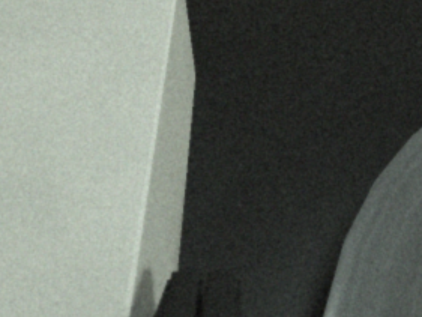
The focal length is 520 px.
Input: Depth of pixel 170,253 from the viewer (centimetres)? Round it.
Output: 14 cm
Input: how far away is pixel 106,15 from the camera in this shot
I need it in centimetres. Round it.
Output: 15 cm
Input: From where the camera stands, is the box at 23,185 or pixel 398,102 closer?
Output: the box at 23,185
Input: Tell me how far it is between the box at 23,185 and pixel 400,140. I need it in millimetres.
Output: 118 mm
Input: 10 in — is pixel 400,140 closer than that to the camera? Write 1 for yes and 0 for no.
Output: 1
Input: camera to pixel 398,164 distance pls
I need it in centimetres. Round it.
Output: 13 cm
